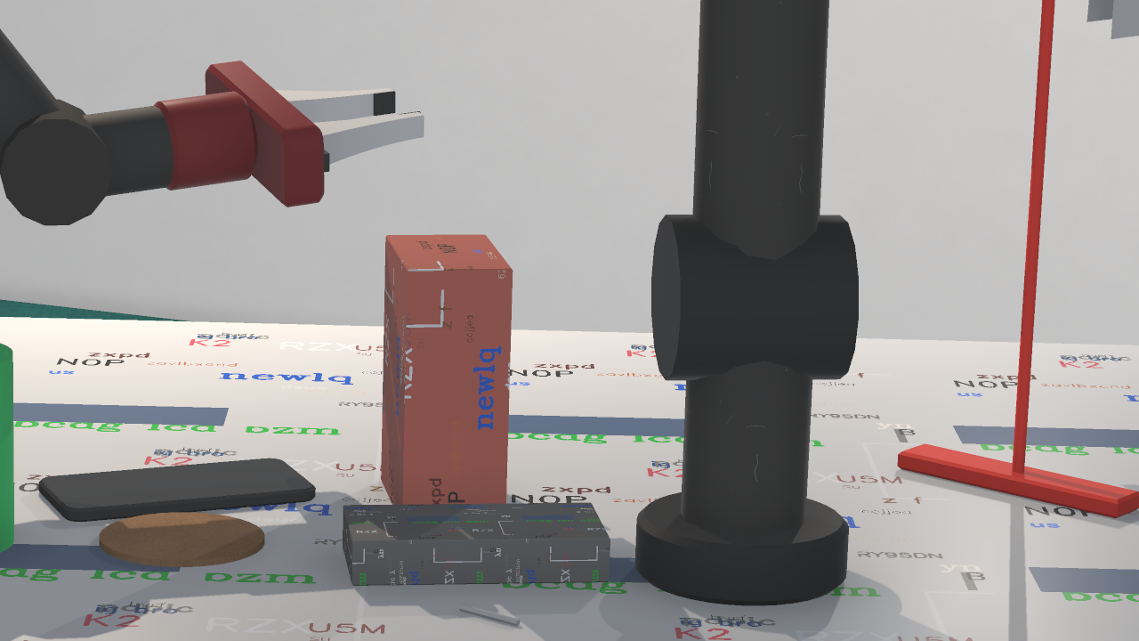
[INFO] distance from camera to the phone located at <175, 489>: 6 feet
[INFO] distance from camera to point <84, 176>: 7 feet
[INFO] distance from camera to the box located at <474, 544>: 6 feet
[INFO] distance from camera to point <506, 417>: 6 feet
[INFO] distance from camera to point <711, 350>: 6 feet
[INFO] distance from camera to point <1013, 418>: 7 feet
